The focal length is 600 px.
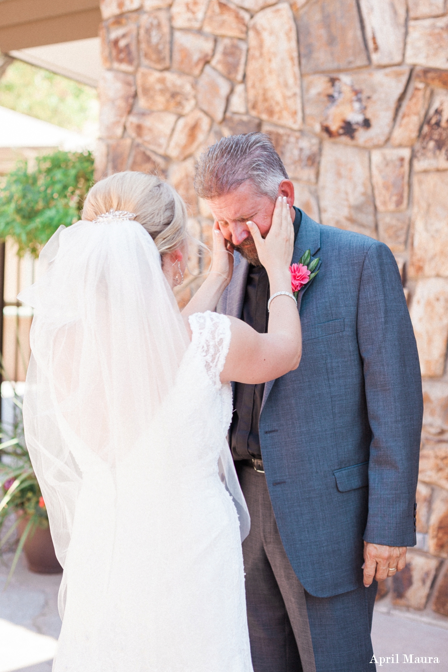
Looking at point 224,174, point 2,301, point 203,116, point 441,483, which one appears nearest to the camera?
point 224,174

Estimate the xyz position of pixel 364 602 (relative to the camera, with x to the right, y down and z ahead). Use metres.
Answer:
(0.43, 0.81, 1.83)

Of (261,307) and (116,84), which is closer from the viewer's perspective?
(261,307)

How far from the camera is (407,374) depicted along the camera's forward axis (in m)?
1.74

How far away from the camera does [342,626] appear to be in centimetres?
175

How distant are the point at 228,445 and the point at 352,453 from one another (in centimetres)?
37

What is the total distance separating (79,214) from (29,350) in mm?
3401

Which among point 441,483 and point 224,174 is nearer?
point 224,174

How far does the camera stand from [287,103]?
11.3 feet

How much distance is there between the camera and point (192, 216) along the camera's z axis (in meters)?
3.80

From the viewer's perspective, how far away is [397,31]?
3123 millimetres

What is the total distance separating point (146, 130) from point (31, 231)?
3.52 feet

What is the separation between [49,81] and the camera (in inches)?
620

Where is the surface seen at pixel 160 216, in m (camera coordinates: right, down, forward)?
(-0.17, -0.31, 1.58)

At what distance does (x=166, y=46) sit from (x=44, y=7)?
1.10 m

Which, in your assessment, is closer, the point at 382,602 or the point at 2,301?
the point at 382,602

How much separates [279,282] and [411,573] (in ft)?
7.51

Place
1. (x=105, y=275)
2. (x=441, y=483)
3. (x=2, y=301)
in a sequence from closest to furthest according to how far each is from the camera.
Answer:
(x=105, y=275), (x=441, y=483), (x=2, y=301)

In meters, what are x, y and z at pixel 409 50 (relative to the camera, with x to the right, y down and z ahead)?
(0.96, -1.47, 3.10)

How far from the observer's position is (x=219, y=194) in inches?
75.2

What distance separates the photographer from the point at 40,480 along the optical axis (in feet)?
5.61

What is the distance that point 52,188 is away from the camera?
4215 mm

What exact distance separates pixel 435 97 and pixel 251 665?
277 centimetres
